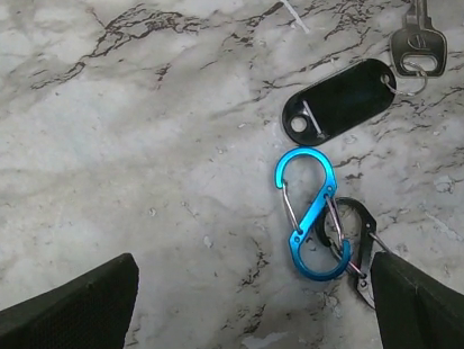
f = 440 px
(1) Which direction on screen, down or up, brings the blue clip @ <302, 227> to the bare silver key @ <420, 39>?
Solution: up
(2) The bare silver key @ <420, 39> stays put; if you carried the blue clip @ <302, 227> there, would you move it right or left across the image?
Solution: right
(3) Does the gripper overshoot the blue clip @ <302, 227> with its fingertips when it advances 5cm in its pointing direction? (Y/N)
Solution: Y
